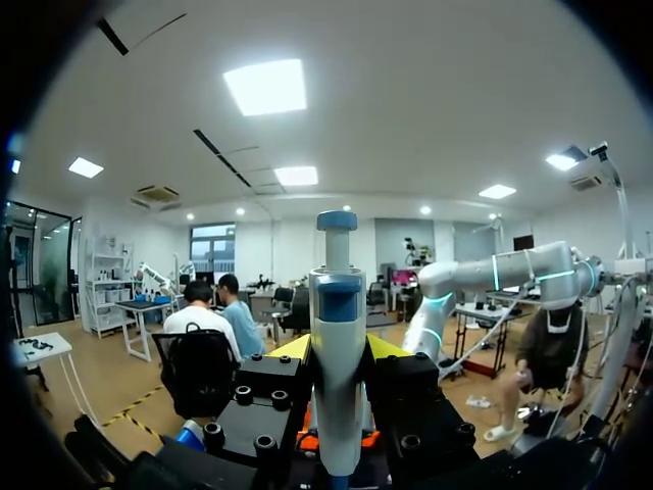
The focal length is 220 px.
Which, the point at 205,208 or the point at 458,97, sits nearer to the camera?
the point at 458,97

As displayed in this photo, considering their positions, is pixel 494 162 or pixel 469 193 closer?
pixel 494 162

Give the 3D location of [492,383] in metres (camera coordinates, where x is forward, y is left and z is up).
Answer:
(1.526, -1.622, -1.339)

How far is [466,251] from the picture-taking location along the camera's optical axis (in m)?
5.495

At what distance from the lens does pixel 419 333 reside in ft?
1.550

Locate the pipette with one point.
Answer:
(337, 307)

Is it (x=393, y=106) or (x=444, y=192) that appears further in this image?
(x=444, y=192)

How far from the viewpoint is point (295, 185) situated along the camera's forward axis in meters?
3.520

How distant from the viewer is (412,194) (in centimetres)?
391.9

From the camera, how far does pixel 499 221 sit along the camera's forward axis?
12.075 feet

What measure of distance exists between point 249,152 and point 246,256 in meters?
3.451

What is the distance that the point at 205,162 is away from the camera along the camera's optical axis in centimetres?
228.4

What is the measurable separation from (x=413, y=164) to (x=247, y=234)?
430.6cm

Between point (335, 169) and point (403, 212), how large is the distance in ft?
8.547

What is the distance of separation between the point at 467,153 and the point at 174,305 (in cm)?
422.7

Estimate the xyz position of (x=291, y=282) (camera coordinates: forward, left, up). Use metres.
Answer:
(5.081, 1.091, -0.646)

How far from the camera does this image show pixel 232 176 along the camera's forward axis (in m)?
2.850

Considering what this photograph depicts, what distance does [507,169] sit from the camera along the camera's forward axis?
236.9 cm
